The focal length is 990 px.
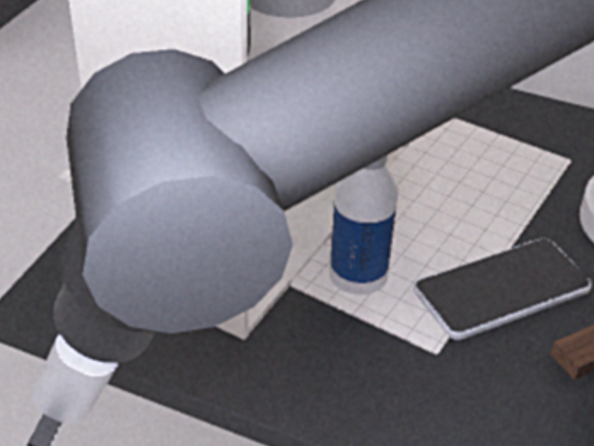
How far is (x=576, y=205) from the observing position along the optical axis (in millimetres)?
1028

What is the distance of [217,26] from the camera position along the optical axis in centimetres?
67.7

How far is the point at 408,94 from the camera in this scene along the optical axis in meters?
0.441

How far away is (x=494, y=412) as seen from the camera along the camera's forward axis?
2.707ft

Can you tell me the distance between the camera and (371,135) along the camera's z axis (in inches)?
17.54

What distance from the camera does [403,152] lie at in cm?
108.5

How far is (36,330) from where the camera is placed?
2.881 feet
